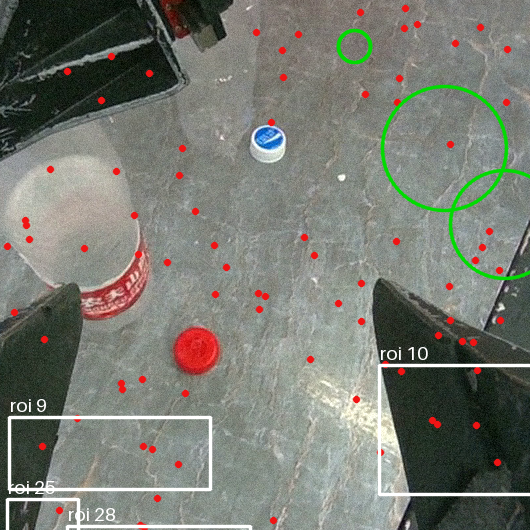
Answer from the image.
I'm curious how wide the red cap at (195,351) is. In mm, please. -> It measures about 33 millimetres.
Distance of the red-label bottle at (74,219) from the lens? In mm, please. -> The red-label bottle at (74,219) sits about 232 millimetres away.
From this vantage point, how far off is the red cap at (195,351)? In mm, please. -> 357 millimetres, roughly.
